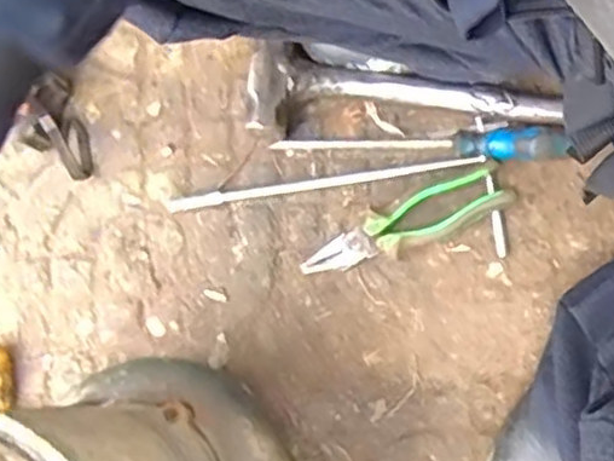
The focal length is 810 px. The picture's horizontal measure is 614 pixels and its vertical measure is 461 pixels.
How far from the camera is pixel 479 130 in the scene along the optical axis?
0.73 metres

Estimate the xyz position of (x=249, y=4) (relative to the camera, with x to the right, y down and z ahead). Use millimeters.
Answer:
(-31, -126, 456)

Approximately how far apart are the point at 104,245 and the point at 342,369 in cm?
24.8

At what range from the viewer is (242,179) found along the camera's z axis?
76.2cm

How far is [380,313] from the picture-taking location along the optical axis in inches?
28.63

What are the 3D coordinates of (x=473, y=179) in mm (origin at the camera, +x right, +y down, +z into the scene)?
(149, -46, 710)

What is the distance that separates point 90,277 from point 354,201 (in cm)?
25.0

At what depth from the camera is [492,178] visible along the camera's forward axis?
714 mm

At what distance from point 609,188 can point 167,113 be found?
47.1 cm

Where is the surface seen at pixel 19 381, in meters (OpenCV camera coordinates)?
(-0.252, 0.134, 0.763)

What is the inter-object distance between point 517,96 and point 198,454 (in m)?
0.40

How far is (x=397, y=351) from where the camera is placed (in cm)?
72.0

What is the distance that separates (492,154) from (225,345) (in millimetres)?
295

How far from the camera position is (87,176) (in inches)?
30.71

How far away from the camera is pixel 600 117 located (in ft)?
1.36

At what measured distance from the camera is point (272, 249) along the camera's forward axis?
2.464 feet

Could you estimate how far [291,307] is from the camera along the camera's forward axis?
739 millimetres

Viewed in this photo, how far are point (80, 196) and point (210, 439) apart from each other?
288 mm
